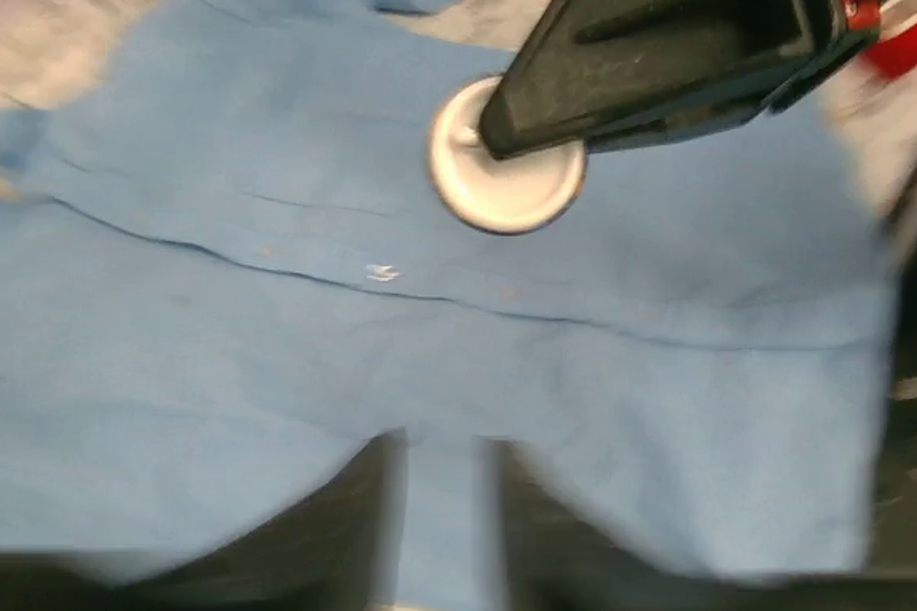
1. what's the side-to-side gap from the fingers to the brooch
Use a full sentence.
Centering the tool tip on the brooch calls for a sideways translation of 0.02 m to the right.
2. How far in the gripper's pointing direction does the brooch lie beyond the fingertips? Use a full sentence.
Only counting the approach direction, the brooch is forward of the fingertip plane by 0.08 m.
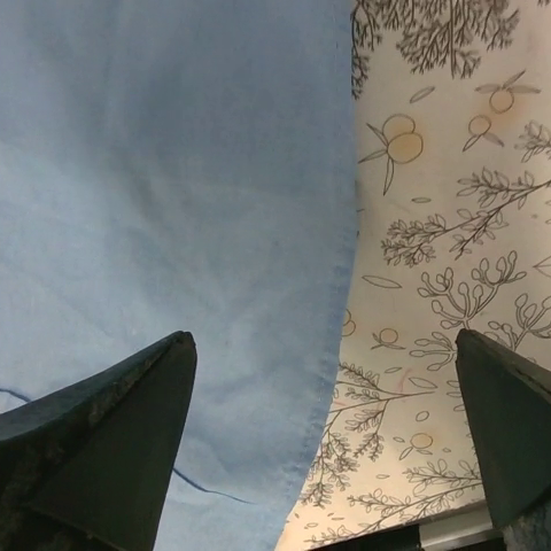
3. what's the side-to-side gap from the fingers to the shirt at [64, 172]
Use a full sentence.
Centering the tool tip on the shirt at [64, 172] calls for a sideways translation of 0.09 m to the left.
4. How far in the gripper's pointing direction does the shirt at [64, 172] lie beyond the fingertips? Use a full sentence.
Only counting the approach direction, the shirt at [64, 172] is forward of the fingertip plane by 0.05 m.
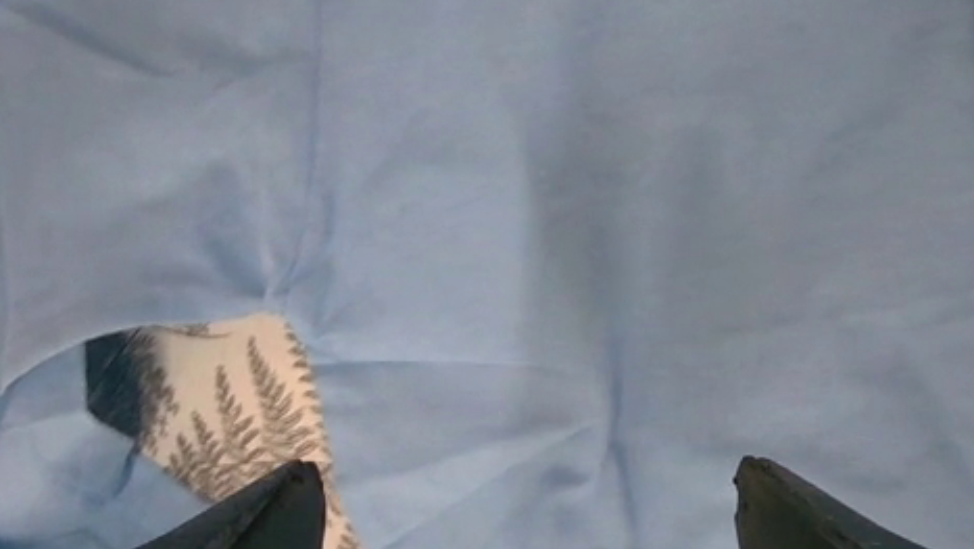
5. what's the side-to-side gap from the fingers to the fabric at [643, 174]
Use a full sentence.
Centering the tool tip on the fabric at [643, 174] calls for a sideways translation of 0.03 m to the right.
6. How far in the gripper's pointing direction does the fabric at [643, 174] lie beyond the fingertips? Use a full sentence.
Only counting the approach direction, the fabric at [643, 174] is forward of the fingertip plane by 0.11 m.
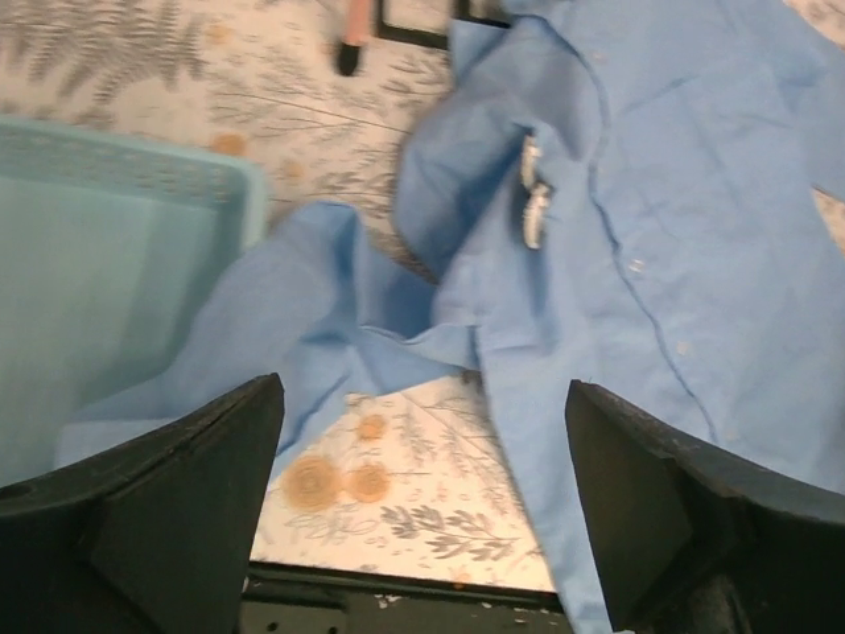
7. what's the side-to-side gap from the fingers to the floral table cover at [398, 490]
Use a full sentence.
Centering the tool tip on the floral table cover calls for a sideways translation of 0.02 m to the left.
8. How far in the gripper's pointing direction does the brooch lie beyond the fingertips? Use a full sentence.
Only counting the approach direction, the brooch is forward of the fingertip plane by 0.21 m.
